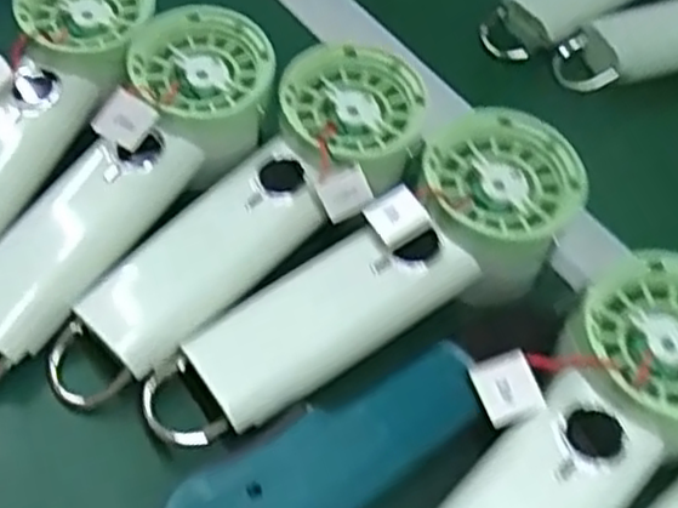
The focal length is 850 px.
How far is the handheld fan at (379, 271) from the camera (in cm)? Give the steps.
Edge pixels: (174, 447), (559, 130)
True size ≈ 19.4 cm
Size in pixels = sqrt((559 - 174)^2 + (447 - 130)^2) = 499 px
Depth = focal length * true size / size in pixels = 850 * 19.4 / 499 = 33.0 cm
